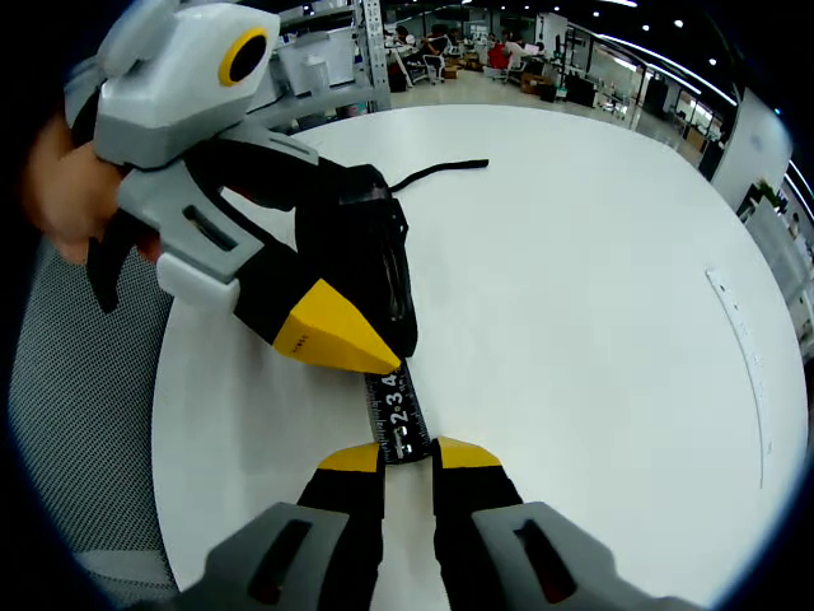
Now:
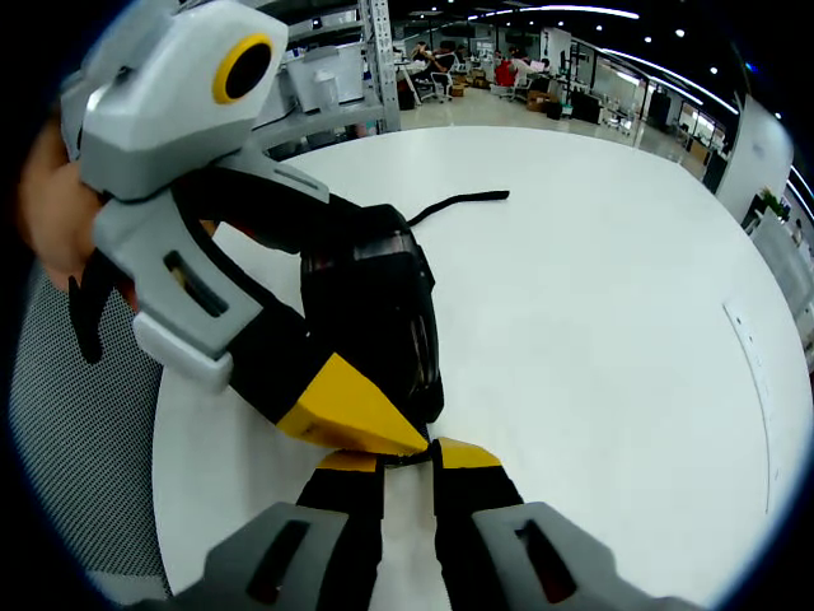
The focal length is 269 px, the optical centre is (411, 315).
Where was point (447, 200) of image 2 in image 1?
[429, 168]
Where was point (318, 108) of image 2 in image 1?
[309, 92]
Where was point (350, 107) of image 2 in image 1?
[341, 90]
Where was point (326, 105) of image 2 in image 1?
[317, 88]
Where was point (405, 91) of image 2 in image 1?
[396, 73]
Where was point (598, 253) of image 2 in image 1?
[579, 220]
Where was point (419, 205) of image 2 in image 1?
[402, 174]
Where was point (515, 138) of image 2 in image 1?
[503, 115]
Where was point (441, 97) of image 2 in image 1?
[434, 79]
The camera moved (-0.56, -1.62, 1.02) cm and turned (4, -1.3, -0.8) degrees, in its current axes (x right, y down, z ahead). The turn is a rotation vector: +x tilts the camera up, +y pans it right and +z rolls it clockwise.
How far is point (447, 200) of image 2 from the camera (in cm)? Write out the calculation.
Same point in image 1: (429, 168)
Lens distortion: too large to triangulate
Estimated depth ≈ 22.6 cm
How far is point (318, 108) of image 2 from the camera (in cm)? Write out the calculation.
Same point in image 1: (309, 92)
Lens distortion: too large to triangulate
Estimated depth ≈ 73.3 cm
